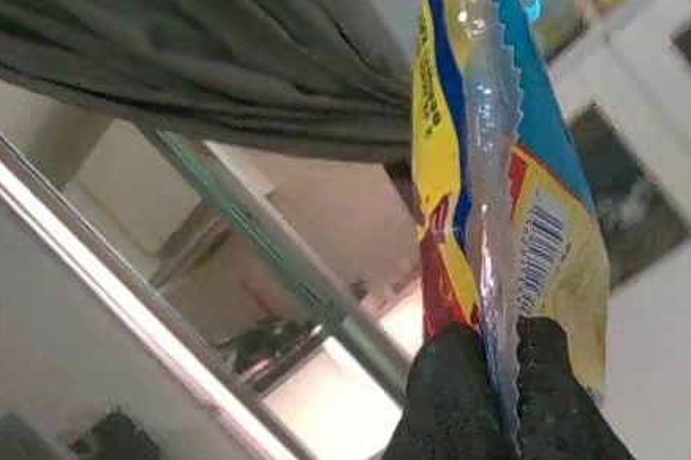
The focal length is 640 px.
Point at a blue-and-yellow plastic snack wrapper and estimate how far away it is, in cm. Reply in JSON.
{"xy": [495, 256], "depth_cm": 9.4}
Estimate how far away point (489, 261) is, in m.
0.094
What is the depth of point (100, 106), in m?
1.200
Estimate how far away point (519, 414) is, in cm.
7.3
